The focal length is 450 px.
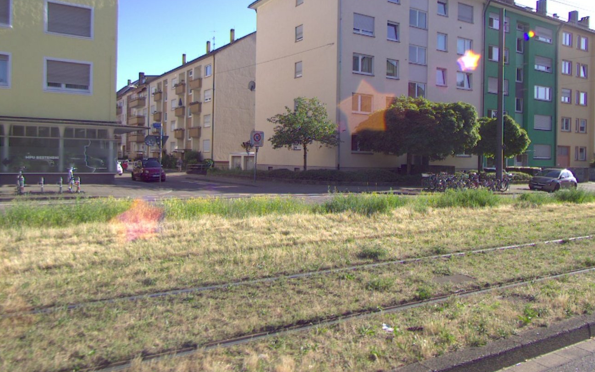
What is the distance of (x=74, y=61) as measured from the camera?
883 inches

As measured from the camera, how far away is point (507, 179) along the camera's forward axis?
28905mm

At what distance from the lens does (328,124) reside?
94.1ft

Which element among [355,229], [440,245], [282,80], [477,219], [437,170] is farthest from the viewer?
[282,80]

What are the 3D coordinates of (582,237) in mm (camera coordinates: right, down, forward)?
(5515, 932, 9102)

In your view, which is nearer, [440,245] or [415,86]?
[440,245]

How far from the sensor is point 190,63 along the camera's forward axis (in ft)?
180

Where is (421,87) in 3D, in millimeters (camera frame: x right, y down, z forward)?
(10150, -7747, 37067)

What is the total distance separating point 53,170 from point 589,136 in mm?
53029

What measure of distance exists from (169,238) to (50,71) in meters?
18.5

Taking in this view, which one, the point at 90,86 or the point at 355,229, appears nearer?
the point at 355,229

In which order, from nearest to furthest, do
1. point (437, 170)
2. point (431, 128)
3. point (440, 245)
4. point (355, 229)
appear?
point (440, 245) → point (355, 229) → point (431, 128) → point (437, 170)

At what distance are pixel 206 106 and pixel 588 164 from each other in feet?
137

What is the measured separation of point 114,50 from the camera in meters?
23.4

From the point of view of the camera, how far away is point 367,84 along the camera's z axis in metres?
33.4

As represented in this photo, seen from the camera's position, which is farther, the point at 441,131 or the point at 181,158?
the point at 181,158

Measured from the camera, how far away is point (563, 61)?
161ft

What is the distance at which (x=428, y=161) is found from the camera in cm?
3743

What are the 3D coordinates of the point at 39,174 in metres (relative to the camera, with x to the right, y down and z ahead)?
(-12.88, -0.52, 21.92)

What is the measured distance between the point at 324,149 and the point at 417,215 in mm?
21314

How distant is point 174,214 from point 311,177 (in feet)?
61.5

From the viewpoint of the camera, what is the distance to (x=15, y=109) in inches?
831

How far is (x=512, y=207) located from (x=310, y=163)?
21.0 metres
